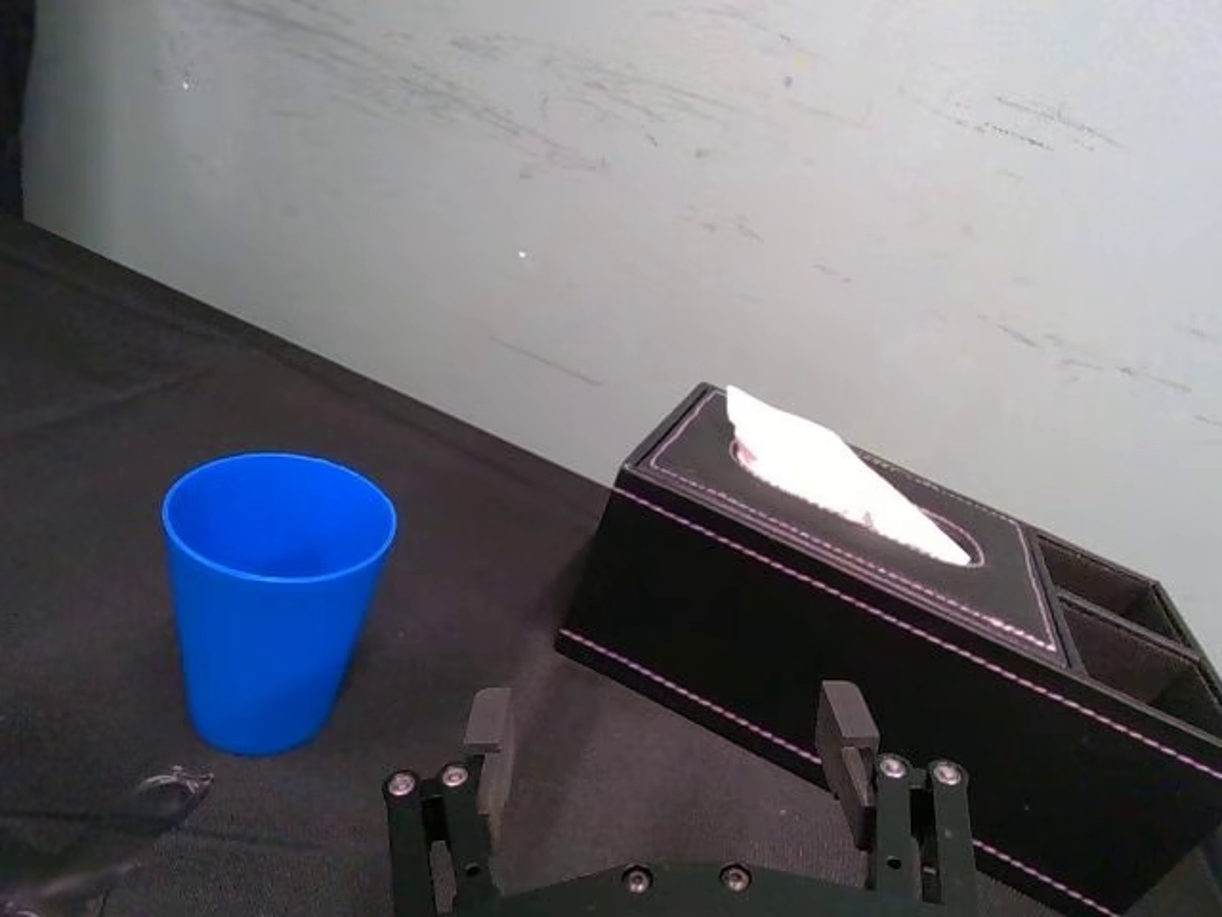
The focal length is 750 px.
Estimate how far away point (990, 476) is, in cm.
62.7
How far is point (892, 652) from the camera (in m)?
0.270
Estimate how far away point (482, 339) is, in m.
0.740
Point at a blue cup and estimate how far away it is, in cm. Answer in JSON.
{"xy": [277, 598], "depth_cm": 19.8}
